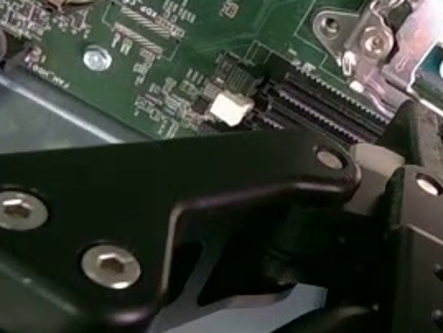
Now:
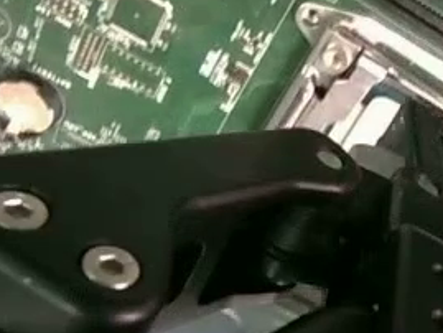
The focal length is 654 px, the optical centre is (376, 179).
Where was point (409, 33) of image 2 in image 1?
out of view
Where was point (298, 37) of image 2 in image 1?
out of view
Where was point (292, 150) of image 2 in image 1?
on the gripper
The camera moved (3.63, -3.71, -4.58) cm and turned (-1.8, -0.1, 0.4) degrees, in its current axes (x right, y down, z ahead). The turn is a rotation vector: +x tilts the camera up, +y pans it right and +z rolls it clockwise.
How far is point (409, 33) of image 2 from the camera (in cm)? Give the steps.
Match in image 1: out of view, so can't triangulate
Depth ≈ 19.8 cm
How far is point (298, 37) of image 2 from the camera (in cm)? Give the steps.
Match in image 1: out of view, so can't triangulate
Depth ≈ 20.0 cm
